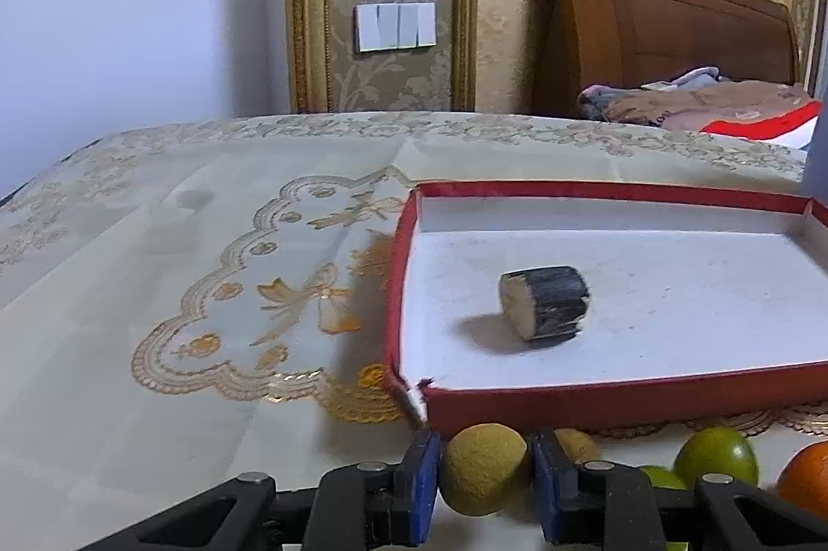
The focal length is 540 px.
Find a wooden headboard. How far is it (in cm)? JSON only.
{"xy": [663, 24], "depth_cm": 135.9}
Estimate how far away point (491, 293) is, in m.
0.30
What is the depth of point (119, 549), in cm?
6.1
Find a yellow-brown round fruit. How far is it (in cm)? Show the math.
Position in the image: (481, 469)
Edges: (482, 515), (486, 423)
Span in the image = √((486 − 482)² + (515 − 423)²) = 92 px
Actual span ≈ 2.5 cm
Distance = focal length × actual span / span in the image = 540 × 2.5 / 92 = 14.7 cm
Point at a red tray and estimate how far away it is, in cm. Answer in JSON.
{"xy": [634, 400], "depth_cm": 20.1}
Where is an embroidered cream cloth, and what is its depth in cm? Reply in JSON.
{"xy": [126, 300], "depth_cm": 28.1}
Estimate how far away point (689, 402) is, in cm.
20.8
